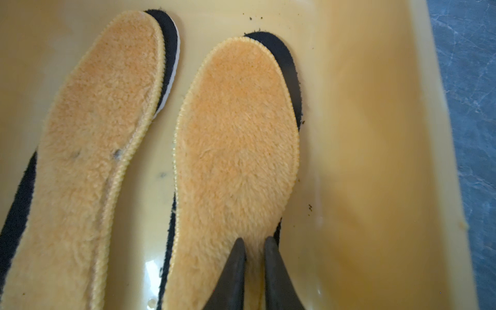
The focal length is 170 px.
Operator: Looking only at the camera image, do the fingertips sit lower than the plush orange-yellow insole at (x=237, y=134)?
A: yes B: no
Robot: A
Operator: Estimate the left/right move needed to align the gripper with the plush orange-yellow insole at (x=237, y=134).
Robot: left by 0.9 centimeters
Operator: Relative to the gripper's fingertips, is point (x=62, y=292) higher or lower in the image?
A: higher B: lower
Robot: B
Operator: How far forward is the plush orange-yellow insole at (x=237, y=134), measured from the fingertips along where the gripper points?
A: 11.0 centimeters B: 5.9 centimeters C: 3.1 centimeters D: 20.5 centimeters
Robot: C
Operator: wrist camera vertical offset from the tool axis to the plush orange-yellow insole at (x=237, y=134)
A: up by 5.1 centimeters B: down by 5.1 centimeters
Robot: A
